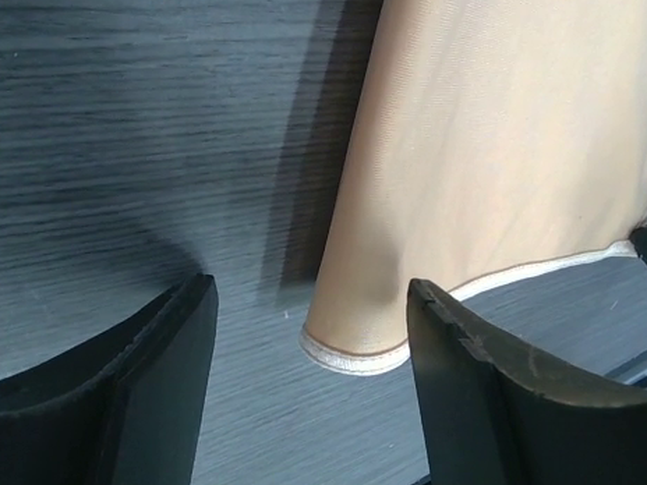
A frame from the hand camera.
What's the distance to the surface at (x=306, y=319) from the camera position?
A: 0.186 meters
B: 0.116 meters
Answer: A: 0.186 meters
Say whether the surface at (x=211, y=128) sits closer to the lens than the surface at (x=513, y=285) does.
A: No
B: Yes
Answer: B: Yes
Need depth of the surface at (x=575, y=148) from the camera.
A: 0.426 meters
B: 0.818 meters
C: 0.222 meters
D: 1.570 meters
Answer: C: 0.222 meters
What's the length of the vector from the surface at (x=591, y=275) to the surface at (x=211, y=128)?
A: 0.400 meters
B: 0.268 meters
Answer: B: 0.268 meters
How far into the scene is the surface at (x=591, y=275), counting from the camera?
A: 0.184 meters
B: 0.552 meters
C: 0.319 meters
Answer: C: 0.319 meters
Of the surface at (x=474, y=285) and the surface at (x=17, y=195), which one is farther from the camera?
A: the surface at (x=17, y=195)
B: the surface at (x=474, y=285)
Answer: B: the surface at (x=474, y=285)
